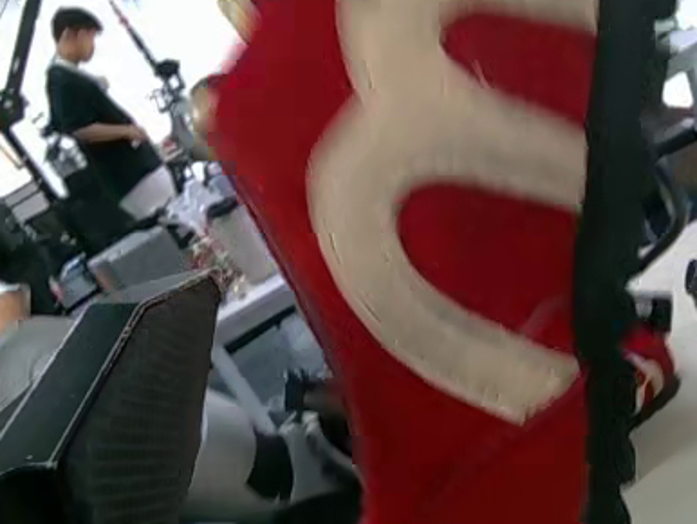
Query: How far away from the viewer does pixel 85,367 sit?
[A] 7.4 cm
[B] 12.7 cm
Result: A
Query: camera to pixel 582,18 distance pls
[A] 5.1 cm
[B] 8.8 cm
[C] 15.2 cm
Result: B
Query: how far away is pixel 594,159 from the camera in this shot
[A] 9.1 cm
[B] 5.4 cm
Result: A
Query: Can you estimate how far pixel 85,367 is from pixel 582,18?
[A] 7.2 cm
[B] 3.9 cm
[C] 13.3 cm
[D] 2.1 cm
Result: A
Query: I need the actual distance from pixel 647,40 to pixel 594,159, not the on-screen one.
Result: 1.7 cm
